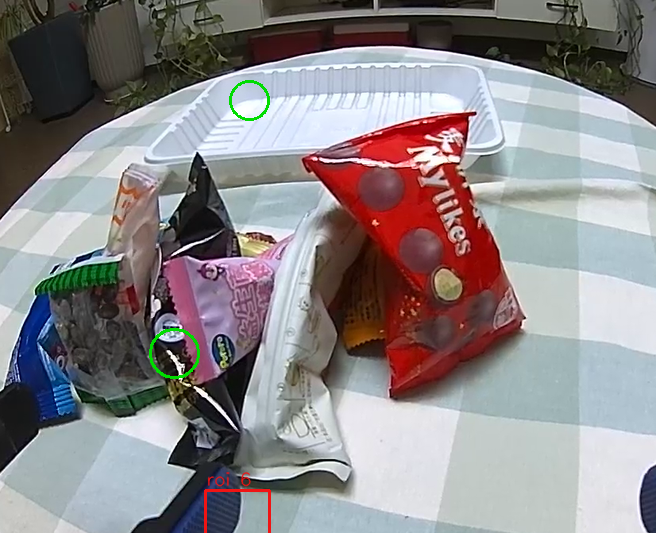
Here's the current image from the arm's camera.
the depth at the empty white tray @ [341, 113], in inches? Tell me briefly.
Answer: Depth: 17.7 inches.
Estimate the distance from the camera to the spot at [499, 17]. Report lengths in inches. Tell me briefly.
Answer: 67.8 inches or so.
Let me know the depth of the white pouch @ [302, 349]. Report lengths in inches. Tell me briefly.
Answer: It's about 7.5 inches away.
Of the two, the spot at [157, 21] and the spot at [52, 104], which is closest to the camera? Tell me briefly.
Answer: It's the spot at [157, 21].
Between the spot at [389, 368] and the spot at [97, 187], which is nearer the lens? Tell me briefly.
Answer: The spot at [389, 368] is closest.
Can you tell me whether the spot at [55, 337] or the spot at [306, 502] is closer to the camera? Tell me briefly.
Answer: The spot at [306, 502] is closest.
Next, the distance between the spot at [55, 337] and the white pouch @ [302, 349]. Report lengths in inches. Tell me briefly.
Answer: They're about 5.5 inches apart.
